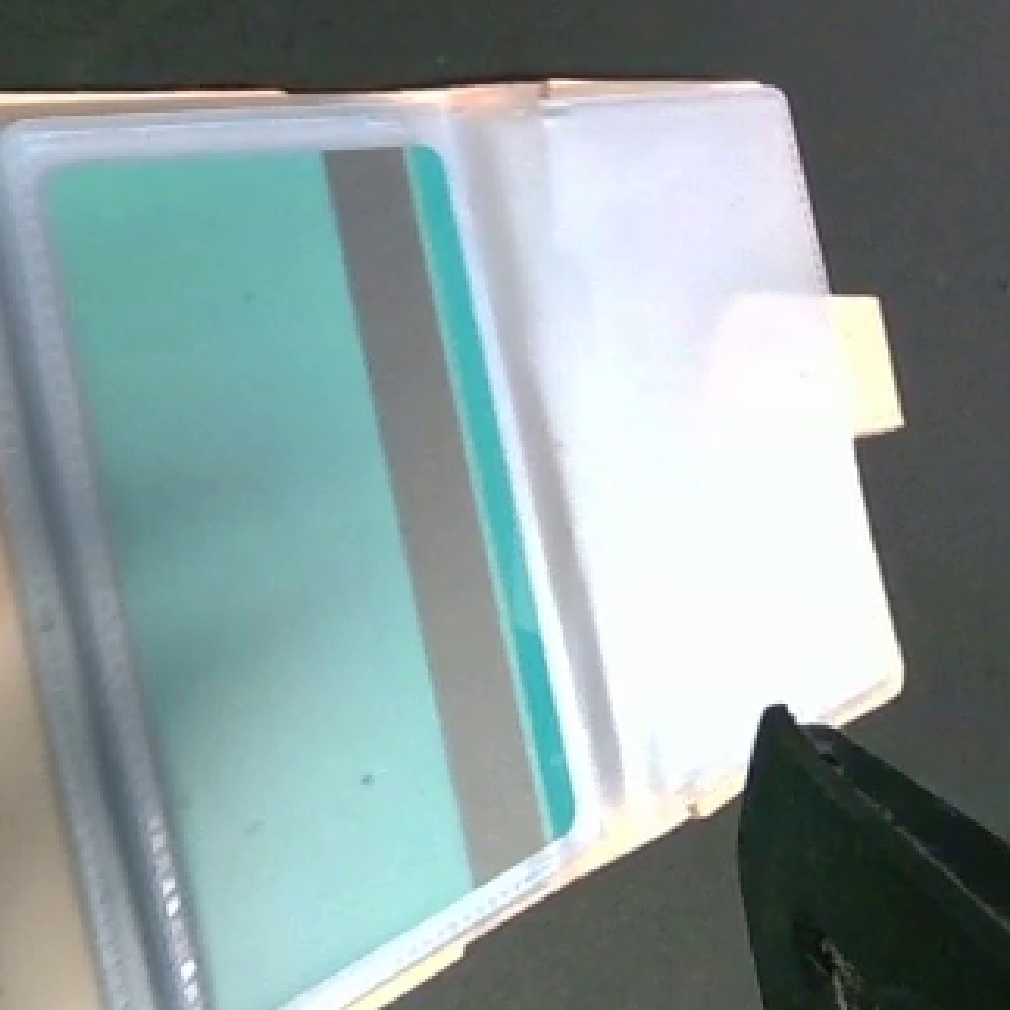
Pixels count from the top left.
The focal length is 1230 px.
How long is the teal credit card at its longest point? Answer: 3.4 inches
